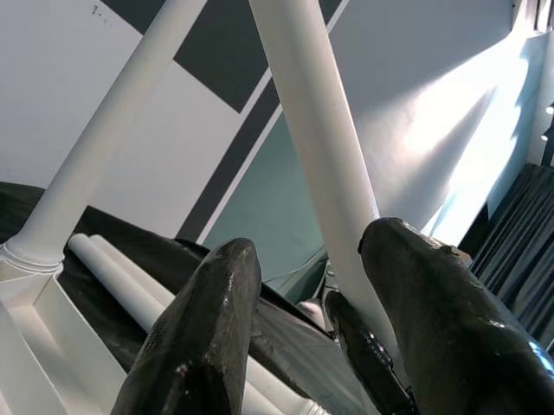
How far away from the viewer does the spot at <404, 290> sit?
About 3.0 in.
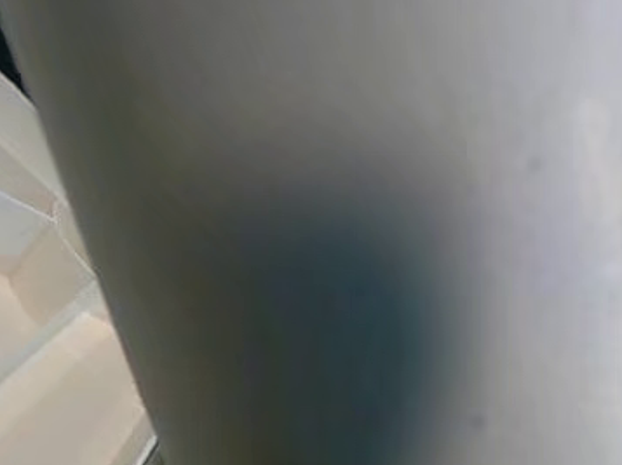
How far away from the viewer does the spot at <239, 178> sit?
About 2.0 in.
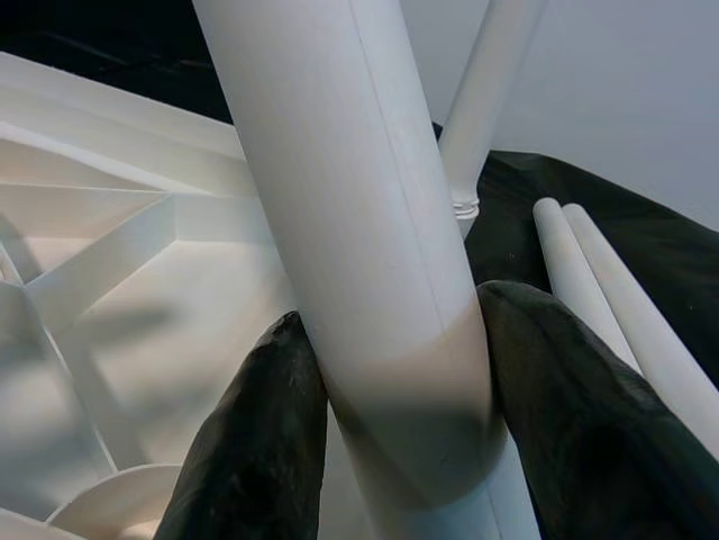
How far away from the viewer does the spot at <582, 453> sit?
About 2.4 in.
